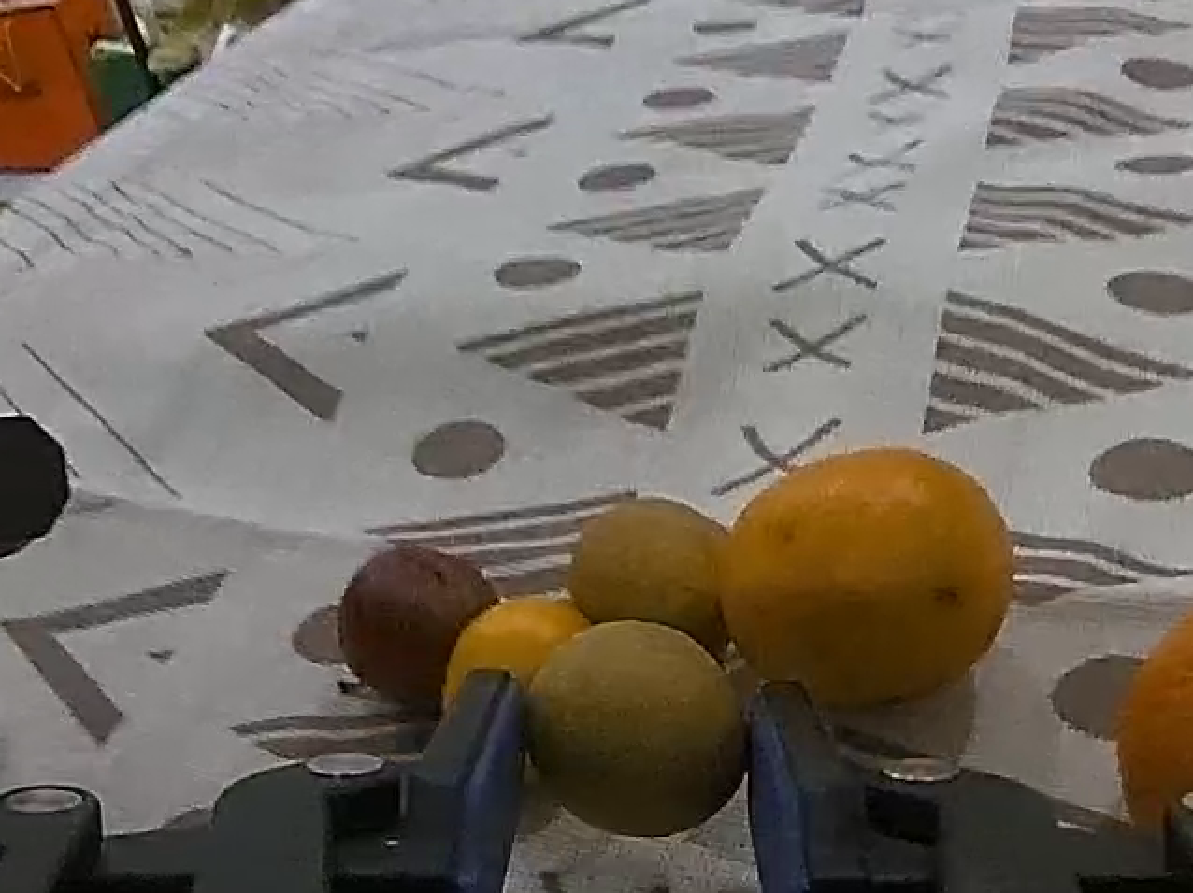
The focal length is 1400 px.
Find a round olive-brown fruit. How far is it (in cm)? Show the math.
Position in the image: (631, 710)
Endpoints: (634, 621), (634, 834)
Apparent size = 834 - 621 = 213 px
Actual size: about 2.0 cm
Distance from the camera = focal length * actual size / apparent size = 1400 * 2.0 / 213 = 13.1 cm
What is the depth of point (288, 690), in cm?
22.0
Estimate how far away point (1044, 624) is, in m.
0.197
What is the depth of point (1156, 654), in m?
0.158
